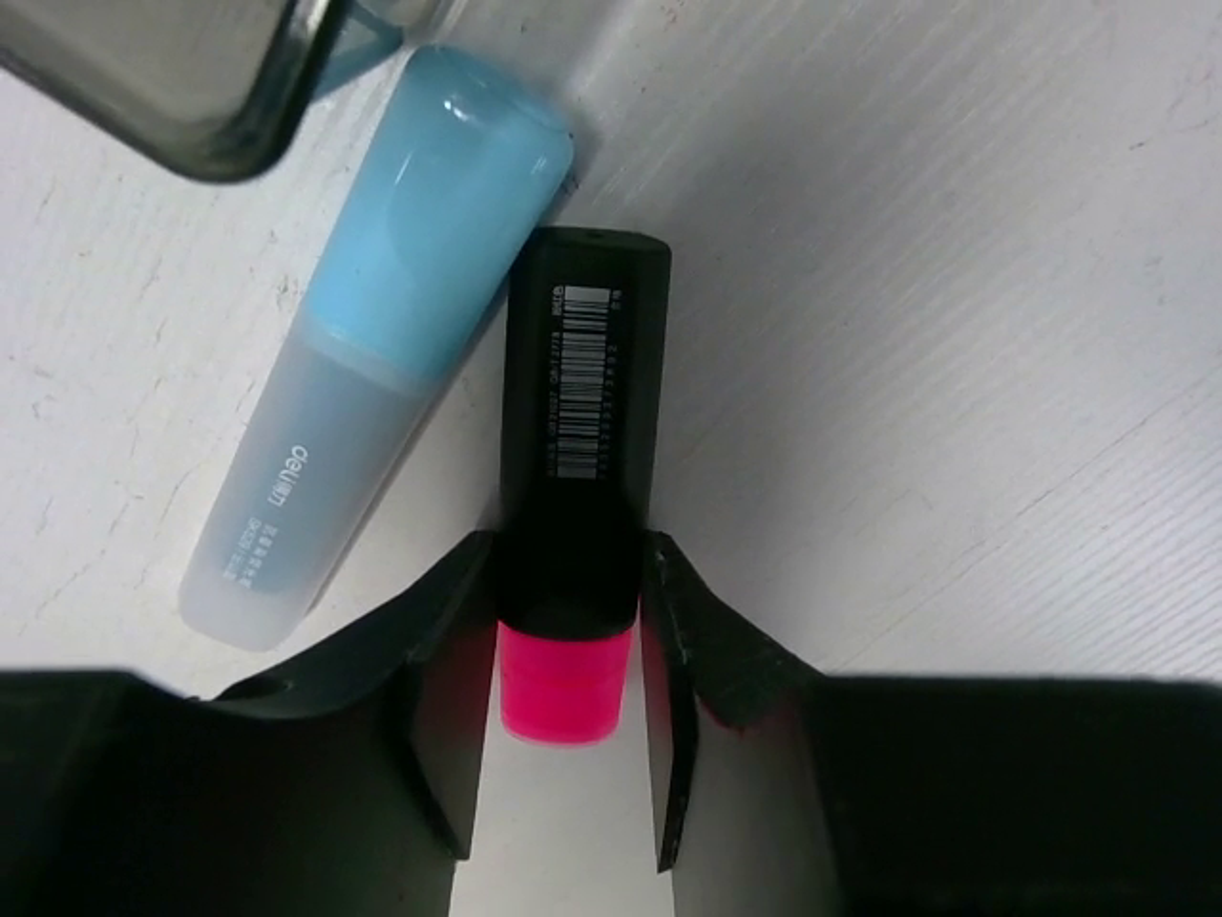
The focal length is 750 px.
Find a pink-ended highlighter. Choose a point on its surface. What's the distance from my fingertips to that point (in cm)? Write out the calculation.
Where the fingertips would meet: pixel (569, 550), depth ≈ 14.9 cm
Pink-ended highlighter: pixel (587, 287), depth ≈ 11.2 cm
Forward = object depth − fingertip depth = 11.2 − 14.9 = -3.7 cm
Right of the fingertips ≈ 0.4 cm
Down from the fingertips ≈ -4.3 cm
Total distance = √(forward² + right² + down²) = √((-3.7)² + 0.4² + (-4.3)²) = 5.7 cm
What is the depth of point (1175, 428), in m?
0.137
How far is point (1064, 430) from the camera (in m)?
0.137
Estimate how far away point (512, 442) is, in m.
0.124
